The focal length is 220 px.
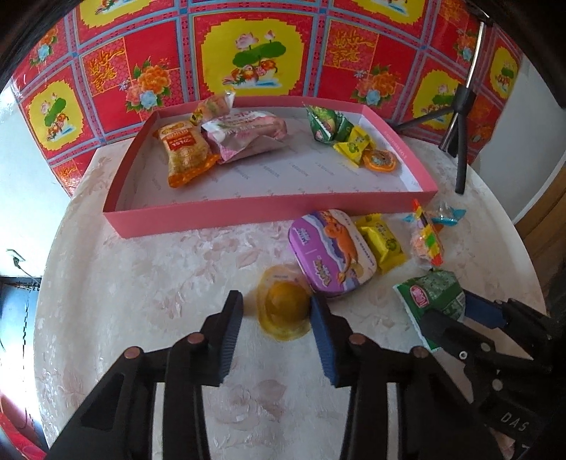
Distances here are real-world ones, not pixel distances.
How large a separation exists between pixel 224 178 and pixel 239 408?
0.17 meters

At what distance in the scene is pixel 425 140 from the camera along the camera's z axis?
0.28 metres

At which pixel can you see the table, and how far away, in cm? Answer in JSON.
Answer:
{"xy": [142, 283], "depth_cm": 12.6}

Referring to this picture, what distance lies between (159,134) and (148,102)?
70mm

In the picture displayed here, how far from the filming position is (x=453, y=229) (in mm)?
174

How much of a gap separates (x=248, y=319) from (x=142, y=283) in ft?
0.25

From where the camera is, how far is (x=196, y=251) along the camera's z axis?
0.468 feet

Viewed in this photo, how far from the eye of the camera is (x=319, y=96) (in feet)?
0.75

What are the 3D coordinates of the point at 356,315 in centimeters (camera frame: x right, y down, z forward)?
(5.3, 4.8, 12.6)

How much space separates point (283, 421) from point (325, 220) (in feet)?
0.42

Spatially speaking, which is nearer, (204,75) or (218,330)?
(218,330)

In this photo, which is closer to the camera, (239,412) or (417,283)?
(239,412)

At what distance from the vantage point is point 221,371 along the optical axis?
2.67 inches

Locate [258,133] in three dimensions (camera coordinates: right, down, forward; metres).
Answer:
(-0.014, -0.094, 0.172)

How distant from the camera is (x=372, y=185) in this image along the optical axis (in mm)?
191

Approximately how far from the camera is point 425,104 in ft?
0.74

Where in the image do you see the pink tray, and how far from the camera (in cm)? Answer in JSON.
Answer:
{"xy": [269, 209], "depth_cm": 14.3}

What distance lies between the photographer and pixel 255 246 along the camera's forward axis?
14.8 cm

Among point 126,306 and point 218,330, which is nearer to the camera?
point 218,330
